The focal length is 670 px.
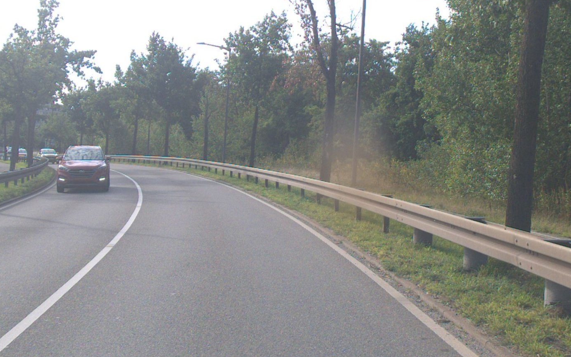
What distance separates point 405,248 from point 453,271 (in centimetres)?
191

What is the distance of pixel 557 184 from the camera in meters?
18.4

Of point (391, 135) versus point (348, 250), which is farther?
point (391, 135)

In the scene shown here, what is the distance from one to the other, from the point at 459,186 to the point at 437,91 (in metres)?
2.89

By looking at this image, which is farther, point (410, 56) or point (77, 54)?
point (410, 56)

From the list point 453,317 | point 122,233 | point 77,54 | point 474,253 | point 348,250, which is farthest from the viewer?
point 77,54

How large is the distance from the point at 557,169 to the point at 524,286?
12.2 meters

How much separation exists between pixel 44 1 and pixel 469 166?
29.6m

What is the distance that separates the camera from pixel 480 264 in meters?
7.85

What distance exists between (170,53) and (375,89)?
16.9 meters

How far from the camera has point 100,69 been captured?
130 feet

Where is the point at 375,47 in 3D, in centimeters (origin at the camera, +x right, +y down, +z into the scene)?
(765, -1061, 5672)

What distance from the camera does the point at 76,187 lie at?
24855 mm

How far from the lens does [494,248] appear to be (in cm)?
669

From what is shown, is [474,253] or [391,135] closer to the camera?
[474,253]

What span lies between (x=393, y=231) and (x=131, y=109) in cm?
5564

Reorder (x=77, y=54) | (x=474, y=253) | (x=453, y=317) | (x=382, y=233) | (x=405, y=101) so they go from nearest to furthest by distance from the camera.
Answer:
(x=453, y=317), (x=474, y=253), (x=382, y=233), (x=77, y=54), (x=405, y=101)

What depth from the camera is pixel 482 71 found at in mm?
22284

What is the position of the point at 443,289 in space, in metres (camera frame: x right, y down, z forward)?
(1.64, 1.09, 7.02)

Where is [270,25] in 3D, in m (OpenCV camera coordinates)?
(-0.73, -7.02, 32.06)

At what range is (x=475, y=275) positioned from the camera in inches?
303

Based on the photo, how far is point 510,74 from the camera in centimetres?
1767

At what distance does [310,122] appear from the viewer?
55056mm
